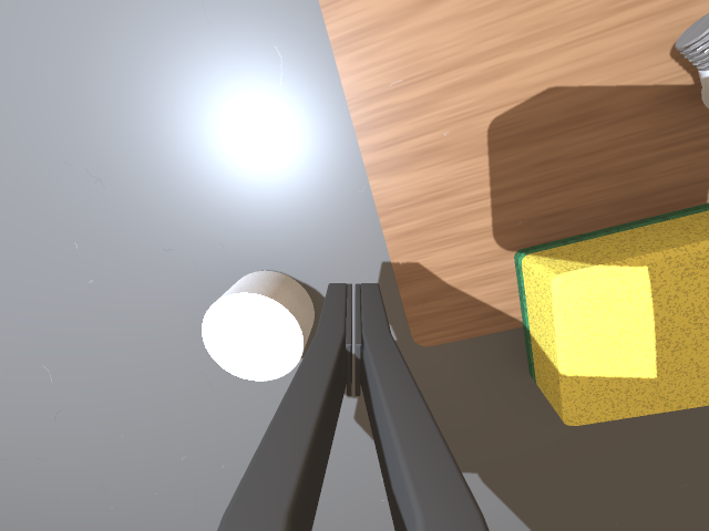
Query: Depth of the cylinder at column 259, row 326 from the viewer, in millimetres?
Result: 122 millimetres
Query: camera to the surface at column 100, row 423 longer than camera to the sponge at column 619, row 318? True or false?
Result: true
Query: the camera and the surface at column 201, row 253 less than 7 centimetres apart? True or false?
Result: false
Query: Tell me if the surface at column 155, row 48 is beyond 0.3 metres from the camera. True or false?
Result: false
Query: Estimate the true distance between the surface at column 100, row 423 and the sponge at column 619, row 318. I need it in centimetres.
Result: 27.0 centimetres
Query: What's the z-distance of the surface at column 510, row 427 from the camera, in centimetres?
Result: 16.5 centimetres
